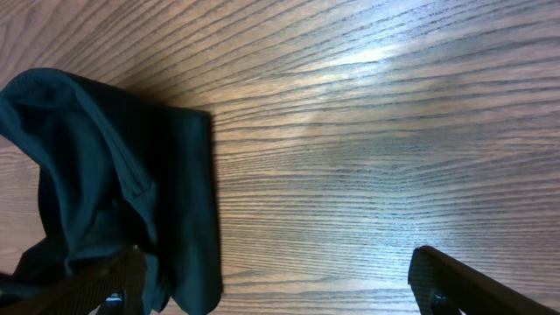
How far off is point (416, 222) from point (491, 283) in centimetres?
Answer: 12.9
Give the 3D distance separating point (368, 35) and point (235, 213). (Unit: centimetres)
Answer: 17.2
Now find how far point (310, 24) is from point (279, 255). (Unit: centimetres)
Answer: 18.1
From this vantage point, how far off is point (491, 283) in centimetres?
Answer: 6.6
What margin of depth does point (279, 255) have over point (416, 222) in centimetres?
Answer: 5.6
